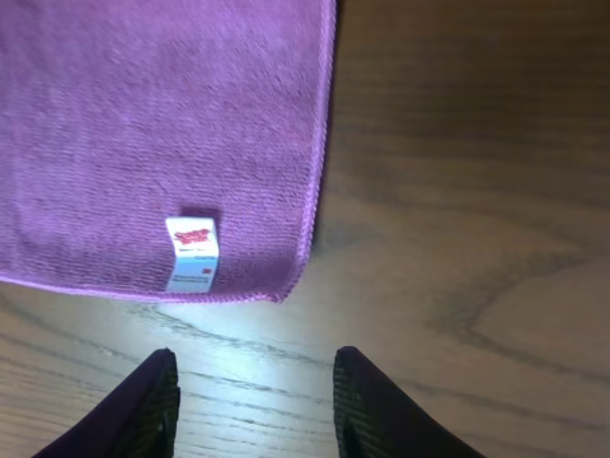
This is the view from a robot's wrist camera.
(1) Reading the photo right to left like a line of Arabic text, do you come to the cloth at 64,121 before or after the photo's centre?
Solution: after
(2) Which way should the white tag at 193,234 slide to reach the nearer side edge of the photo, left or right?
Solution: left
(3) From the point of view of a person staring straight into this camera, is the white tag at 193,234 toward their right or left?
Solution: right
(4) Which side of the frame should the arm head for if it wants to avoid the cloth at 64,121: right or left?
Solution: right
